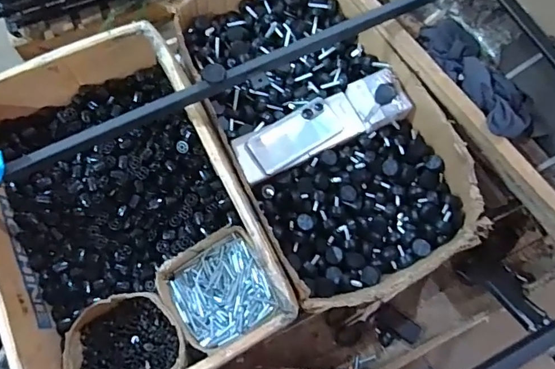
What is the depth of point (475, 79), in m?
0.673
